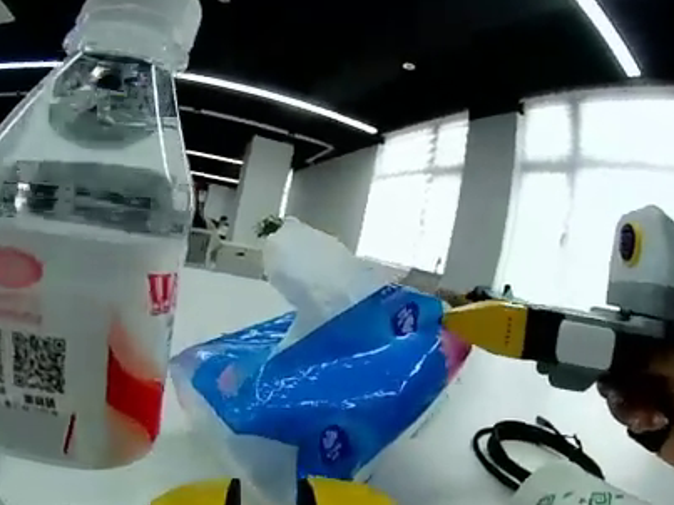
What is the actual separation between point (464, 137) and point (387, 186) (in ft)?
4.693

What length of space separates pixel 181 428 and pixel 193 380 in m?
0.059

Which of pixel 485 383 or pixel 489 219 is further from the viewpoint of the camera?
pixel 489 219

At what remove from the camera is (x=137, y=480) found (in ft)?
0.385

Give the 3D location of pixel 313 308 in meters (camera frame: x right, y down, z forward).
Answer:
(-0.011, 0.027, 0.167)

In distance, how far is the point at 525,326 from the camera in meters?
0.163

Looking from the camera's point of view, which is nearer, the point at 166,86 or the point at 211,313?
the point at 166,86

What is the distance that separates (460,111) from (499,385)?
419.0cm

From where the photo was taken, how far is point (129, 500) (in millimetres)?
103

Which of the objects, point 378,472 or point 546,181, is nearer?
point 378,472

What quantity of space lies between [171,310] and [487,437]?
0.305 meters

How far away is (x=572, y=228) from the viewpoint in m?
2.476

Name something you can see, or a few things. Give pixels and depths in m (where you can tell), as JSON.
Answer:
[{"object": "coiled black cable", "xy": [520, 445]}, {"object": "red-and-white label", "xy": [77, 260], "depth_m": 0.047}, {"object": "blue plastic tissue pack", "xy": [326, 382], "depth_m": 0.140}]

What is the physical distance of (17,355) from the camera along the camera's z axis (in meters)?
0.041

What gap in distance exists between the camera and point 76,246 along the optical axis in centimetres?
4.6

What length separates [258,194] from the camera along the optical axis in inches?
217.87

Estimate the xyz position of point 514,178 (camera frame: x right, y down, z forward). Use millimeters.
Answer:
(1722, -769, 3074)

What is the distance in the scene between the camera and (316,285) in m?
0.173
